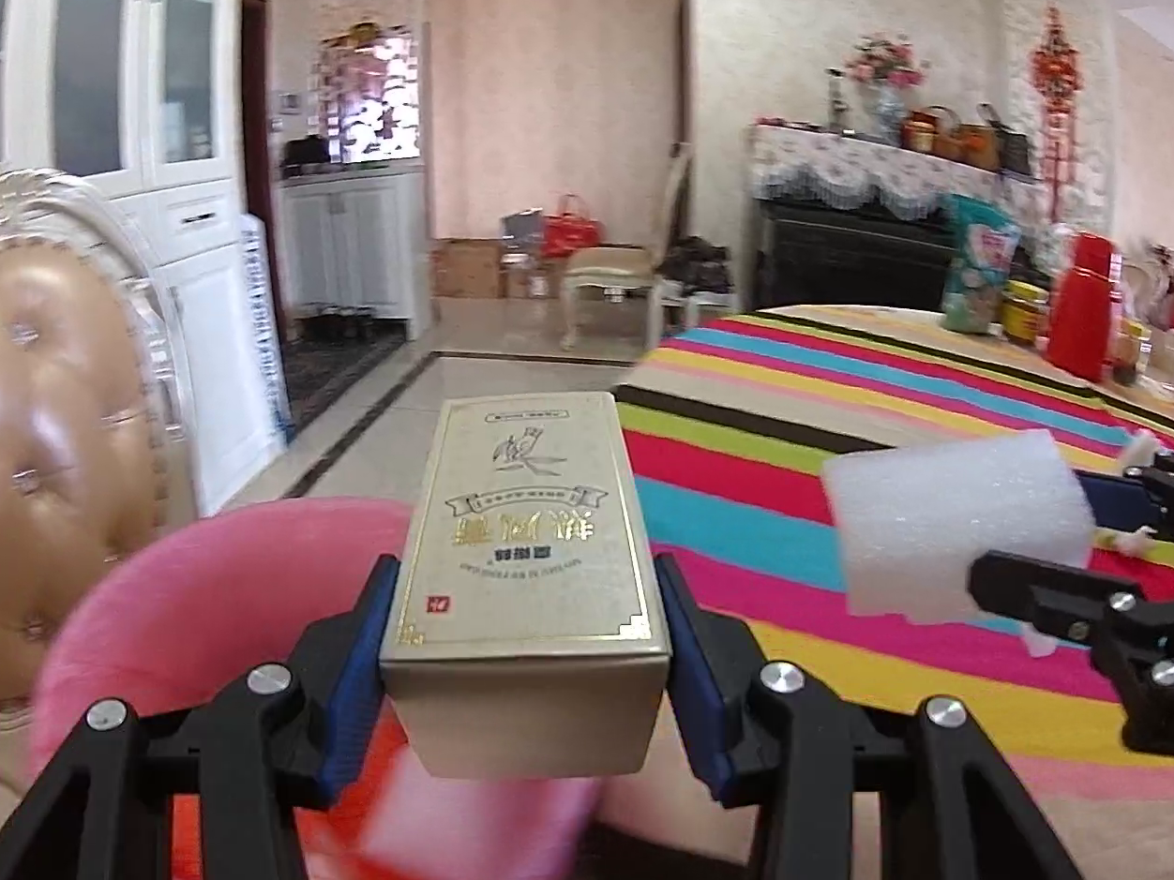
Q: If the green snack bag at (985, 234) were dragged vertically to the bottom of the photo, would the bottom-right quarter contain it?
A: yes
Q: Is a small rightward camera yaw a good way to centre the white foam block at (912, 514)?
A: yes
